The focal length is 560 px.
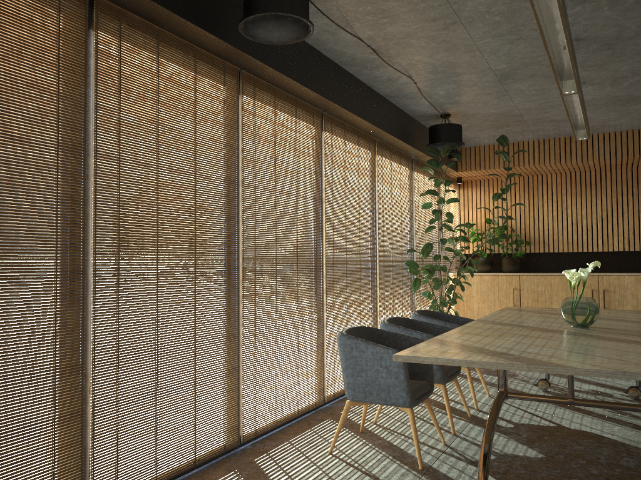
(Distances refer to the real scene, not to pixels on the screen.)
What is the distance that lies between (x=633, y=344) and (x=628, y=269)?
696cm

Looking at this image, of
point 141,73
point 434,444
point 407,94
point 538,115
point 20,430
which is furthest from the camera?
point 538,115

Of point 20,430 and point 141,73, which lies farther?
point 141,73

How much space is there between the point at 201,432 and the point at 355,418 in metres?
1.75

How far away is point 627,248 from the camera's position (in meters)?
9.52

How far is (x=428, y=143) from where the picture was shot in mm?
8337

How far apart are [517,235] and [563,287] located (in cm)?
124

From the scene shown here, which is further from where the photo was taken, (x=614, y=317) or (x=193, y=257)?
(x=614, y=317)

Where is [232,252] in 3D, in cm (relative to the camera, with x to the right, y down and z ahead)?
(-71, 10, 450)

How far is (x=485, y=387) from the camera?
238 inches

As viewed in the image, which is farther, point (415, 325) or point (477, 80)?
point (477, 80)

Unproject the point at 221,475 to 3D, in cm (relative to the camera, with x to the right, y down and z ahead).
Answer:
(-69, 164, 387)

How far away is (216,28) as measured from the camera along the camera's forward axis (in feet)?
12.8

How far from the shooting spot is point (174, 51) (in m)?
3.88

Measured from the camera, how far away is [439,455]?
4.23 meters

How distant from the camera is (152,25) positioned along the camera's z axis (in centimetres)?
369

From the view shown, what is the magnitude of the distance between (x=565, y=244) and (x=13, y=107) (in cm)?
936

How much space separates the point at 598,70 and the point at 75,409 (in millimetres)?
5834

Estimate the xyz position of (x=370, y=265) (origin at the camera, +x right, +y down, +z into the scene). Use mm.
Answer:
(614, 320, 6844)

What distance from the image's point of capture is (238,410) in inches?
173

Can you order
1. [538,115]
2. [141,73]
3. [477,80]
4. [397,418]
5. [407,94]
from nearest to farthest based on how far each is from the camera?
[141,73] < [397,418] < [477,80] < [407,94] < [538,115]

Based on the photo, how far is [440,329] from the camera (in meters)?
5.42

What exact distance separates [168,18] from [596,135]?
7.45 m
